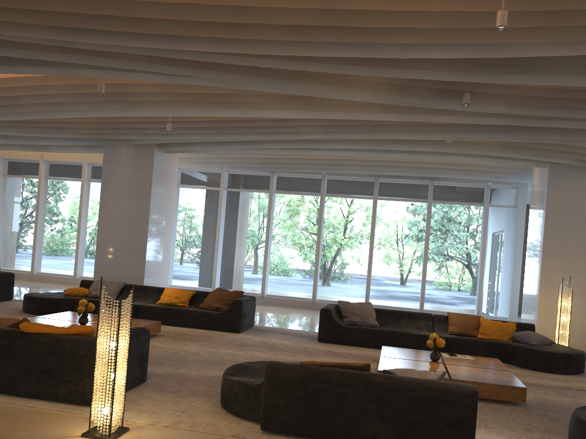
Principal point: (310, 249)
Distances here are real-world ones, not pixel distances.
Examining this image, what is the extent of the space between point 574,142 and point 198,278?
976 cm

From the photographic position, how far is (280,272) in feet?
44.6

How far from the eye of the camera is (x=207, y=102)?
25.8 feet

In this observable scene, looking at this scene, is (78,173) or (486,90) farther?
(78,173)

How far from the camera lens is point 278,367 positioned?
4.08 m

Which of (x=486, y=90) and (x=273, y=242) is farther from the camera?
(x=273, y=242)

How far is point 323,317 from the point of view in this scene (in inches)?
328

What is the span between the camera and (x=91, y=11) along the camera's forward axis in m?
4.98

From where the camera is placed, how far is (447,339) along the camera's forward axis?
803 cm

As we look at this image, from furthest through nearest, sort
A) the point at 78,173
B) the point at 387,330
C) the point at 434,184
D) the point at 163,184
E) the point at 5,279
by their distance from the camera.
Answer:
1. the point at 78,173
2. the point at 434,184
3. the point at 163,184
4. the point at 5,279
5. the point at 387,330

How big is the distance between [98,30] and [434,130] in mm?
5047

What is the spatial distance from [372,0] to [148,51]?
2503mm

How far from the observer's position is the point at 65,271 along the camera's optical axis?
48.2 ft

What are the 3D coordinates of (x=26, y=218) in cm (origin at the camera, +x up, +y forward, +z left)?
(90, 1494, 836)

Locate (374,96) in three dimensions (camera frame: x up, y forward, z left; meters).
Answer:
(1.92, 6.41, -0.81)

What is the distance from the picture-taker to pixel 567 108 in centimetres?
647

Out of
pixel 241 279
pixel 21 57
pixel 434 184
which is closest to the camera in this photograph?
pixel 21 57

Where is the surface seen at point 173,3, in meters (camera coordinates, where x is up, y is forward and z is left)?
(2.40, 4.96, 1.34)

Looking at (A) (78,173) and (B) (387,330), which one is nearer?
(B) (387,330)

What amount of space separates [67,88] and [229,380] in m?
6.19

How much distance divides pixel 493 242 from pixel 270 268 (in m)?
5.75

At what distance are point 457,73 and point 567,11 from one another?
51.0 inches

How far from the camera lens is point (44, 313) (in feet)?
28.8
